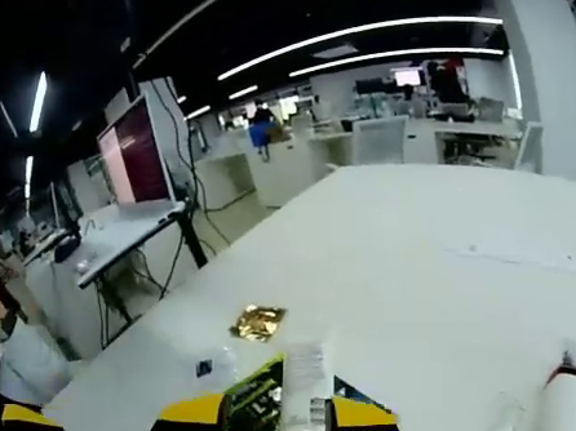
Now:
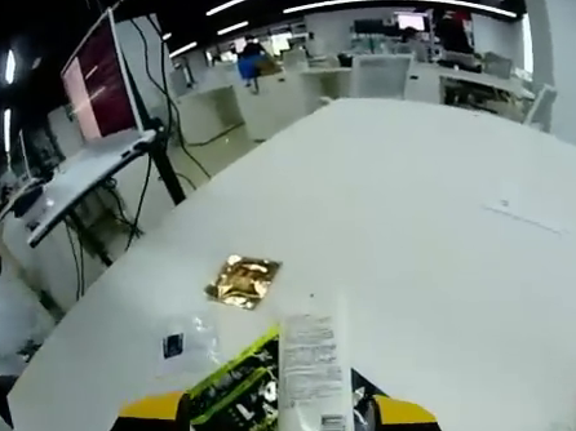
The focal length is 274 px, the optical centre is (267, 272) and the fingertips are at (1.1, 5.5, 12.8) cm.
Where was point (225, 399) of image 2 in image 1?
[243, 401]
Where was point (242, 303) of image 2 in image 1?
[257, 338]
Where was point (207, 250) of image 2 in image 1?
[228, 301]
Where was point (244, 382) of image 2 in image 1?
[258, 389]
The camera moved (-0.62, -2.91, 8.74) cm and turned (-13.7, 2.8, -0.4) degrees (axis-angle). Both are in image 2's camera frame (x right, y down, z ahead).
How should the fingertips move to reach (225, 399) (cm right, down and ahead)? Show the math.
In image 1: (243, 401)
Lens distortion: significant, but it mostly cancels in the depth
Corrected for the turn = (243, 401) rotated by (13.7, -2.8, 0.4) degrees = (231, 328)
Parallax in y = 328 - 399 = -71 px
Pixels from centre = 328 - 272 = 56 px
Depth = (focal length · move down - pixels from centre · move ahead) / parallax = (274 · (-2.91) - 56 · 8.74) / (-71) = (-797.34 - 489.44) / (-71) = -1286.78 / (-71) = 18.1 cm
Right of the camera ≈ -3.1 cm
Down from the camera ≈ 9.2 cm
Offset = (right, down, depth) - fingertips = (-3.1, 9.2, 18.1) - (1.1, 5.5, 12.8) = (-4.2, 3.7, 5.3) cm
If I closed now, would that point be between the fingertips? no
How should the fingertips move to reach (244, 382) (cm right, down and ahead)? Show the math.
In image 1: (258, 389)
Lens distortion: small
Corrected for the turn = (258, 389) rotated by (13.7, -2.8, 0.4) degrees = (245, 318)
Parallax in y = 318 - 382 = -64 px
Pixels from centre = 318 - 272 = 46 px
Depth = (focal length · move down - pixels from centre · move ahead) / parallax = (274 · (-2.91) - 46 · 8.74) / (-64) = (-797.34 - 402.04) / (-64) = -1199.38 / (-64) = 18.7 cm
Right of the camera ≈ -1.7 cm
Down from the camera ≈ 8.1 cm
Offset = (right, down, depth) - fingertips = (-1.7, 8.1, 18.7) - (1.1, 5.5, 12.8) = (-2.8, 2.6, 5.9) cm
If I closed now, would that point be between the fingertips? no
